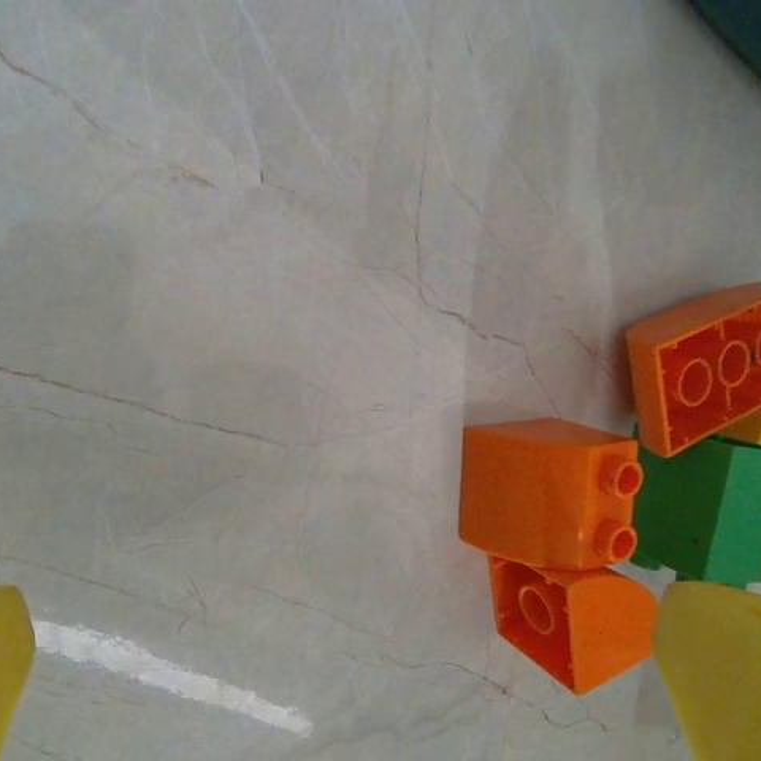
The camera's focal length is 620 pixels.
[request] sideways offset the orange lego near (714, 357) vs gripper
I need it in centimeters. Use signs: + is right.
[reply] 10.3
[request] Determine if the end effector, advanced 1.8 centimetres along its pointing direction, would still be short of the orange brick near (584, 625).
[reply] yes
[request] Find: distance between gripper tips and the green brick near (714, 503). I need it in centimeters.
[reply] 12.4
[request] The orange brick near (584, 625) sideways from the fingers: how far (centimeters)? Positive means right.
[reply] 5.9
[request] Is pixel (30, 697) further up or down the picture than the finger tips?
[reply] down
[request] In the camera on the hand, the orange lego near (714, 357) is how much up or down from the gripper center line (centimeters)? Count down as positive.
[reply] -0.4
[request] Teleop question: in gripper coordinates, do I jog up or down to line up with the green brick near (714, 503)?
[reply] down
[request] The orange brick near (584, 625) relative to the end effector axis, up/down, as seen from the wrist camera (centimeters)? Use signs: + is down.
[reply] 4.6
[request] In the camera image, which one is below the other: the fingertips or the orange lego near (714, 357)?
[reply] the fingertips
